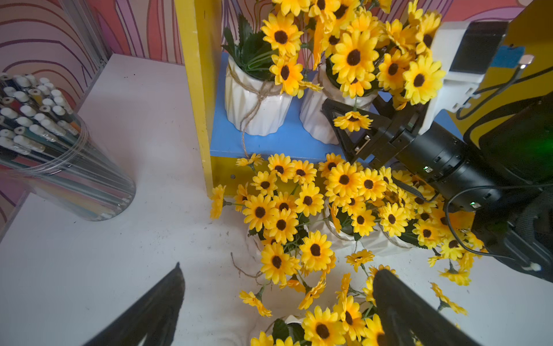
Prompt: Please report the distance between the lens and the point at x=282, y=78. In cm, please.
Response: 18.4 cm.

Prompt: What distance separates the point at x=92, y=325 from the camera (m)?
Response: 0.249 m.

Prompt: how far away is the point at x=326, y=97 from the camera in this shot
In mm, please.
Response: 250 mm.

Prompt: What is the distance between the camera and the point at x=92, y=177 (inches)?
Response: 9.6 in.

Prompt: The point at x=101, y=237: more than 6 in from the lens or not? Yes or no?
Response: Yes.

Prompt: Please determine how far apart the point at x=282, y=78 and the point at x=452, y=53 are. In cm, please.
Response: 15.0 cm.

